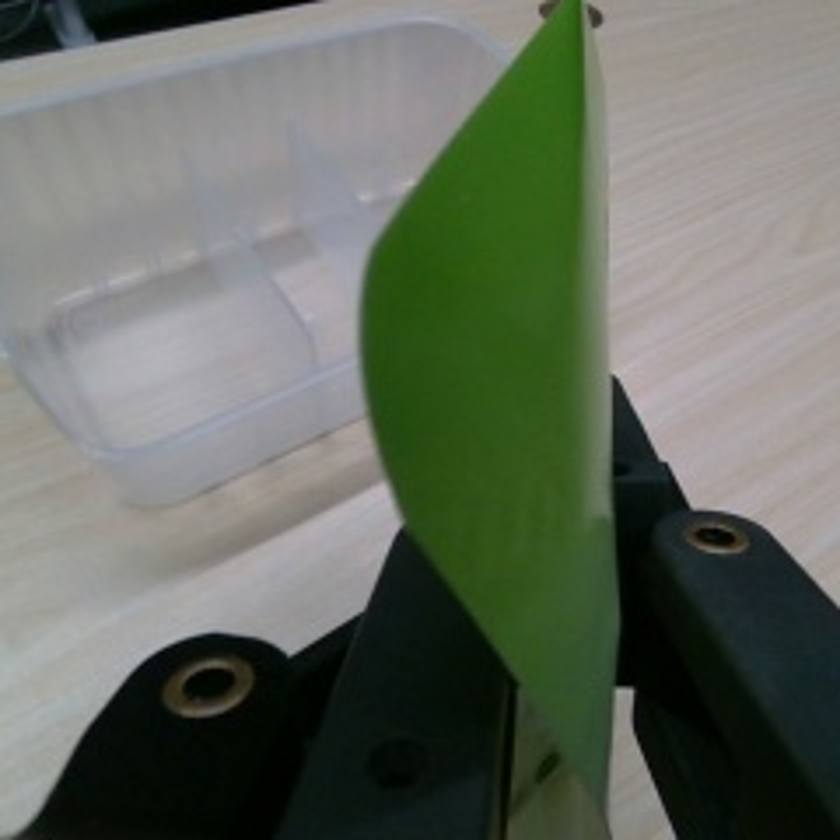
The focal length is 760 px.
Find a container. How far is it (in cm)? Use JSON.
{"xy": [162, 204], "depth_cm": 34.3}
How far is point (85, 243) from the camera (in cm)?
33.4
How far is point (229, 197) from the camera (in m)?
0.360
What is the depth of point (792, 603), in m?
0.067
